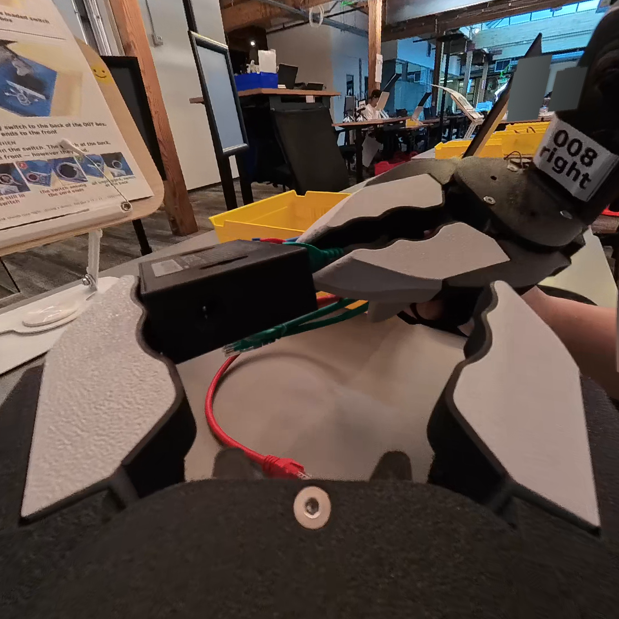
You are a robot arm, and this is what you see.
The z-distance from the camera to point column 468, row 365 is 8 centimeters.
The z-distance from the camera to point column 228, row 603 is 4 centimeters.
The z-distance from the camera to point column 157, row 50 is 419 centimeters.
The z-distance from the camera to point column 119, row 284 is 11 centimeters.
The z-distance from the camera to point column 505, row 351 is 8 centimeters.
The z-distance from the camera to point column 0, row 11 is 33 centimeters.
